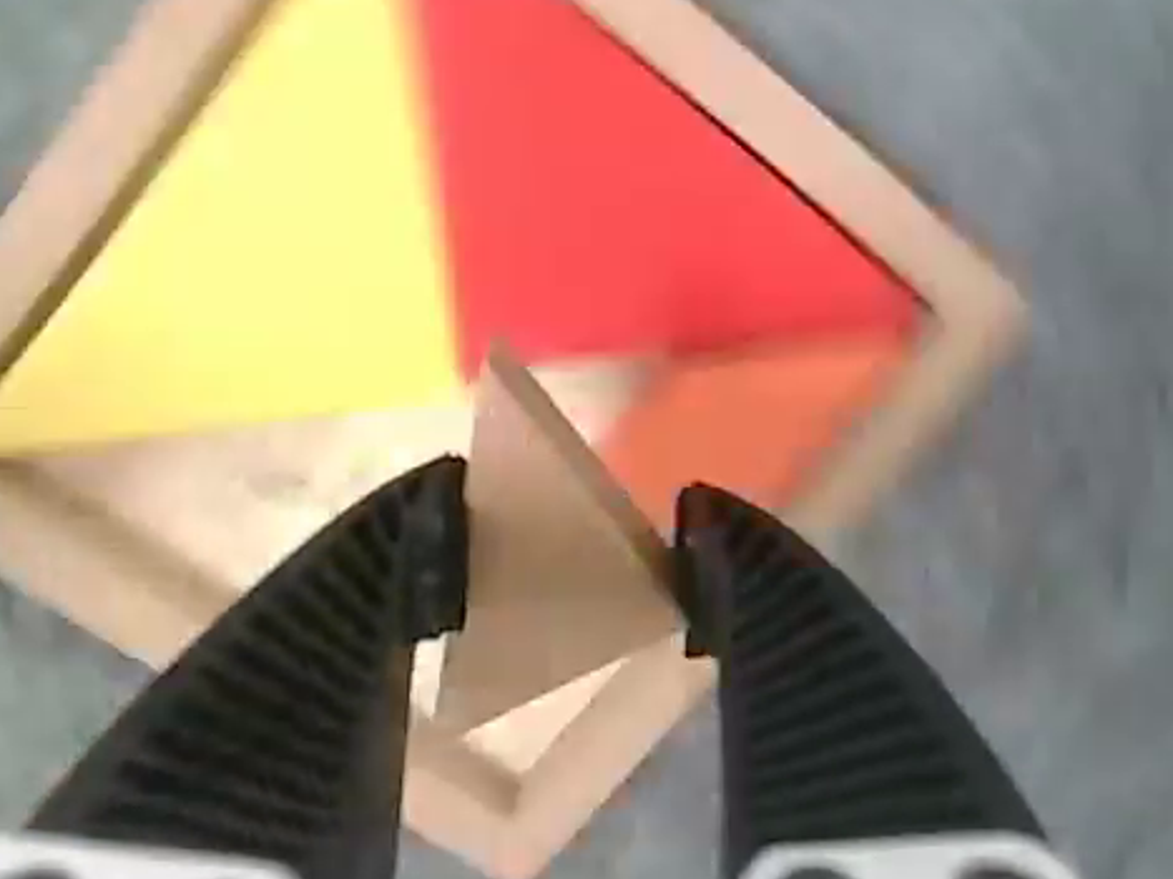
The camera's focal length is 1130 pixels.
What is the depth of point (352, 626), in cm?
10.0
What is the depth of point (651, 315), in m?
0.166
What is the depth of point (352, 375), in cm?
16.4
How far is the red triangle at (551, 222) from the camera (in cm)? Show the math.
True span ≈ 4.7 cm
Edge pixels: (458, 334), (668, 83)
Span in the image = √((668 - 458)² + (334 - 83)²) = 327 px
Depth = focal length · true span / span in the image = 1130 · 4.7 / 327 = 16.2 cm
